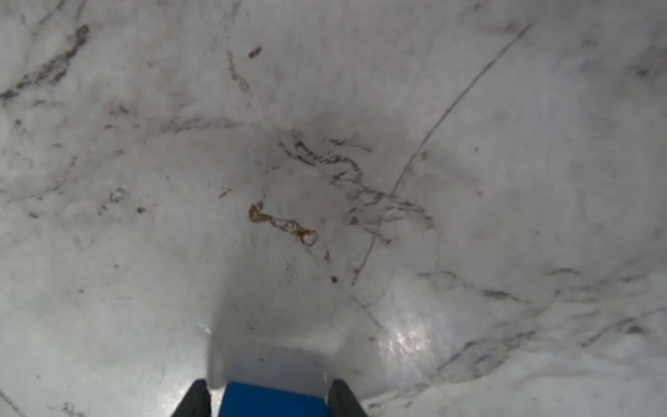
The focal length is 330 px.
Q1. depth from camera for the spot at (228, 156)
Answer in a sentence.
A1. The z-distance from the camera to the spot at (228, 156) is 0.081 metres.

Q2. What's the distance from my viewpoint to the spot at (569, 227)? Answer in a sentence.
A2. The distance between the lens and the spot at (569, 227) is 0.093 metres.

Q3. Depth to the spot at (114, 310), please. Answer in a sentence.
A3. The camera's distance to the spot at (114, 310) comes out to 0.087 metres.

